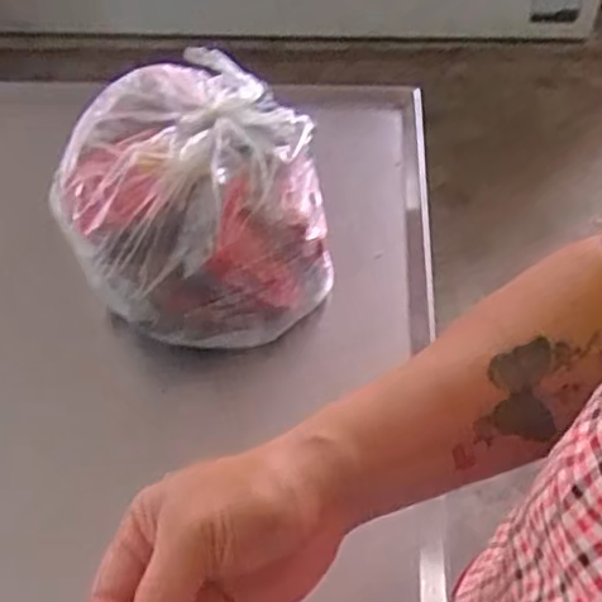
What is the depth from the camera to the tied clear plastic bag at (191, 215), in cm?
61.8
